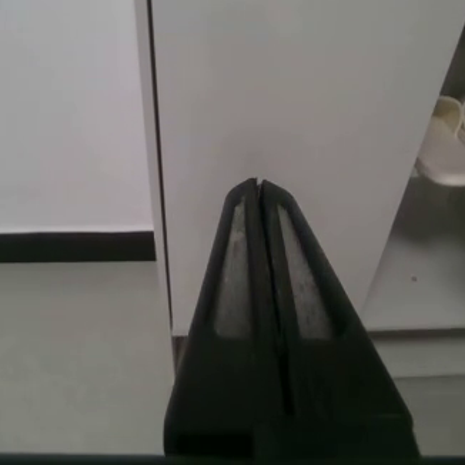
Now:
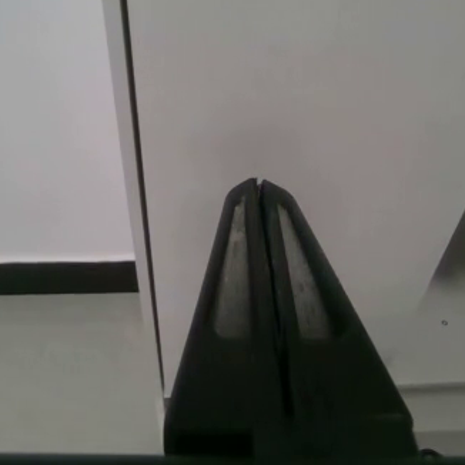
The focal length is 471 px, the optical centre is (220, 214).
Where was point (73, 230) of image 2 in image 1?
[91, 201]
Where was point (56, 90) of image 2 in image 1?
[80, 76]
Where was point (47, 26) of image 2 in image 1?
[75, 21]
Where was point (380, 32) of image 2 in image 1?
[341, 24]
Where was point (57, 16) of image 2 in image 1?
[84, 13]
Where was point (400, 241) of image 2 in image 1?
[365, 192]
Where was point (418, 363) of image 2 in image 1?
[390, 309]
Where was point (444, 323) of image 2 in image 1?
[413, 277]
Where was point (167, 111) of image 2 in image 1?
[184, 84]
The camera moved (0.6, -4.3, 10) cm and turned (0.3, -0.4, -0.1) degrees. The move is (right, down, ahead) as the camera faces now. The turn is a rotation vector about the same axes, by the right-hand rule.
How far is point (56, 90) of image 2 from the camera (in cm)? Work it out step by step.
Same point in image 1: (80, 76)
Lens distortion: small
Without the rotation = (80, 76) rotated by (-0.3, 0.4, 0.1) degrees = (84, 79)
Disparity in x = 84 - 56 = 28 px
Pixels from centre = 84 - 220 = -136 px
Depth = (focal length * move right - pixels from centre * move ahead) / disparity = (471 * 0.6 - (-136) * 10) / 28 = (282.6 - (-1360)) / 28 = 1642.6 / 28 = 58.7 cm
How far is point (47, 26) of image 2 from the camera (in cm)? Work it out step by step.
Same point in image 1: (75, 21)
Lens distortion: small
Without the rotation = (75, 21) rotated by (-0.3, 0.4, 0.1) degrees = (79, 24)
Disparity in x = 79 - 47 = 32 px
Pixels from centre = 79 - 220 = -141 px
Depth = (focal length * move right - pixels from centre * move ahead) / disparity = (471 * 0.6 - (-141) * 10) / 32 = (282.6 - (-1410)) / 32 = 1692.6 / 32 = 52.9 cm
